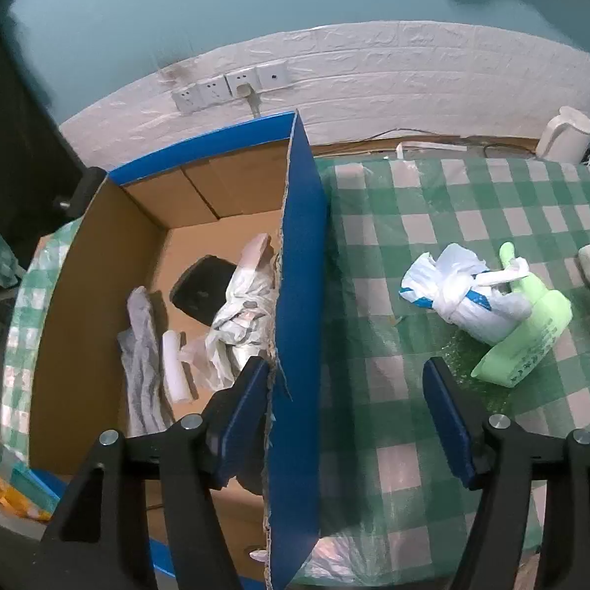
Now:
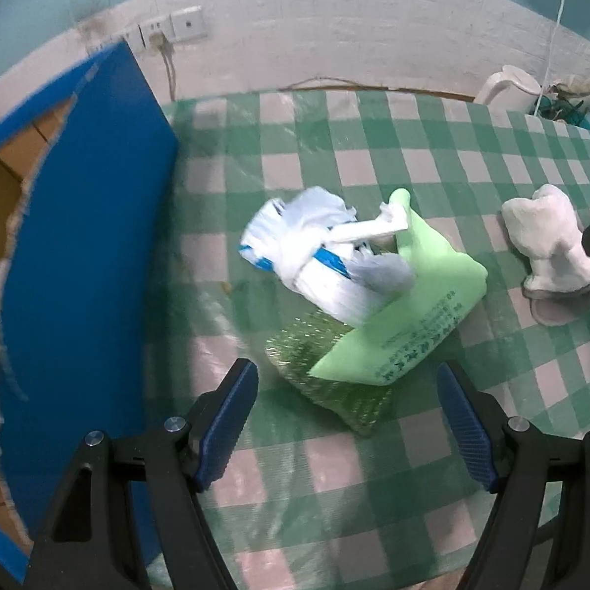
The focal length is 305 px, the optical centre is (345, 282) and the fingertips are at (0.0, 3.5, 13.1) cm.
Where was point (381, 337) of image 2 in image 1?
[510, 351]
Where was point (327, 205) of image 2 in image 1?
[468, 259]
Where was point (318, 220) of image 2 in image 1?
[465, 269]
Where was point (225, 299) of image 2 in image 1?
[393, 329]
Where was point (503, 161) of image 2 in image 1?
[575, 211]
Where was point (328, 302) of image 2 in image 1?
[477, 328]
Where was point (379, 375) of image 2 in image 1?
[509, 379]
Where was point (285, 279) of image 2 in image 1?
[443, 313]
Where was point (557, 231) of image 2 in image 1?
out of view
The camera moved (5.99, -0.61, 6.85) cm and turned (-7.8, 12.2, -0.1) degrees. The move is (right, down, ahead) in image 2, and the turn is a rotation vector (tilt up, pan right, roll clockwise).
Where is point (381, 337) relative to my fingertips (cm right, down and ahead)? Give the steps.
Match in image 1: (510, 351)
Lens distortion: too large to triangulate
Estimated depth ≈ 16.1 cm
Right of the camera = (x - centre x) · depth / focal length = (381 - 345) · 16.1 / 305 = 1.9 cm
Down from the camera = (y - centre y) · depth / focal length = (337 - 282) · 16.1 / 305 = 2.9 cm
From the fingertips = (right, down, depth) - fingertips = (1.9, 2.9, 16.1) - (0.0, 3.5, 13.1) = (1.9, -0.6, 3.0) cm
If I closed now, would that point be between the fingertips? no
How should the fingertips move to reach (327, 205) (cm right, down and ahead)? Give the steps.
Match in image 1: (468, 259)
Lens distortion: too large to triangulate
Estimated depth ≈ 17.9 cm
Right of the camera = (x - centre x) · depth / focal length = (327 - 345) · 17.9 / 305 = -1.1 cm
Down from the camera = (y - centre y) · depth / focal length = (205 - 282) · 17.9 / 305 = -4.5 cm
From the fingertips = (right, down, depth) - fingertips = (-1.1, -4.5, 17.9) - (0.0, 3.5, 13.1) = (-1.1, -8.0, 4.8) cm
If I closed now, would that point be between the fingertips? no
